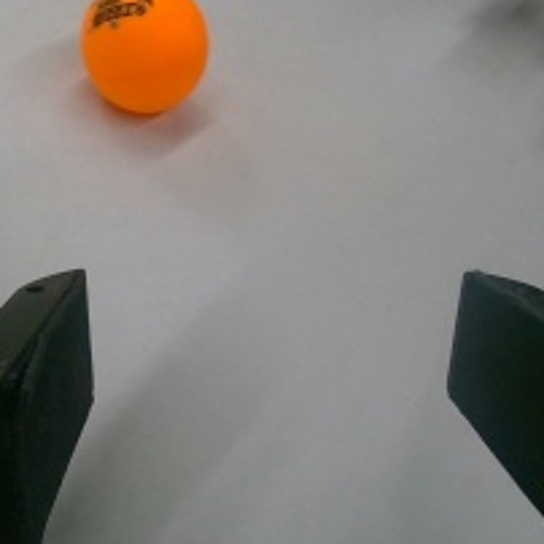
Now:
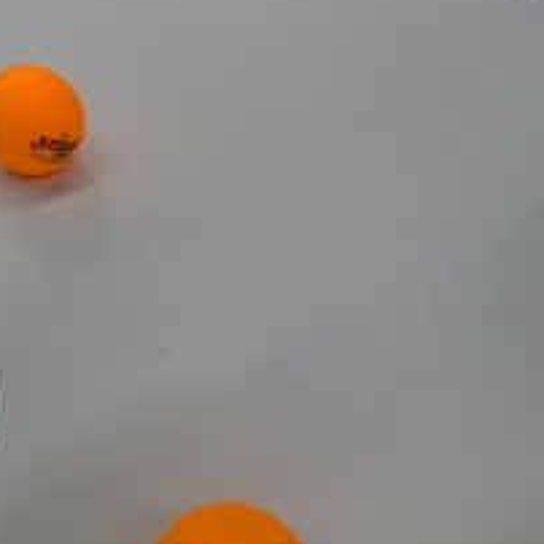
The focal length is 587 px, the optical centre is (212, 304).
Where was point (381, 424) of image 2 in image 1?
[236, 14]
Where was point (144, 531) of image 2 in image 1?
[68, 58]
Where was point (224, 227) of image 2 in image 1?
out of view
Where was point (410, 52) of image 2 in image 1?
out of view
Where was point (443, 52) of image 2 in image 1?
out of view
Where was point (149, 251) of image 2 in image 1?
out of view
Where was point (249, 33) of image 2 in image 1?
out of view
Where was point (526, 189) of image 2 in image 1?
out of view
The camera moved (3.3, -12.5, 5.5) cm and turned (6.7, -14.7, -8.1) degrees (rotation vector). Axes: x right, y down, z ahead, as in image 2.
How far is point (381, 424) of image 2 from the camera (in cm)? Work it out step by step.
Match in image 1: (236, 14)
Lens distortion: small
Corrected for the turn = (236, 14) rotated by (-6.7, 14.7, 8.1) degrees = (423, 99)
Shift in y = 99 - 424 = -325 px
Pixels from centre = 99 - 304 = -205 px
Depth = (focal length * move down - pixels from centre * move ahead) / shift = (587 * (-12.5) - (-205) * 5.5) / (-325) = (-7337.5 - (-1127.5)) / (-325) = -6210 / (-325) = 19.1 cm
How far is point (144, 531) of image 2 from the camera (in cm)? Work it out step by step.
Match in image 1: (68, 58)
Lens distortion: small
Corrected for the turn = (68, 58) rotated by (-6.7, 14.7, 8.1) degrees = (253, 133)
Shift in y = 133 - 531 = -398 px
Pixels from centre = 133 - 304 = -171 px
Depth = (focal length * move down - pixels from centre * move ahead) / shift = (587 * (-12.5) - (-171) * 5.5) / (-398) = (-7337.5 - (-940.5)) / (-398) = -6397 / (-398) = 16.1 cm
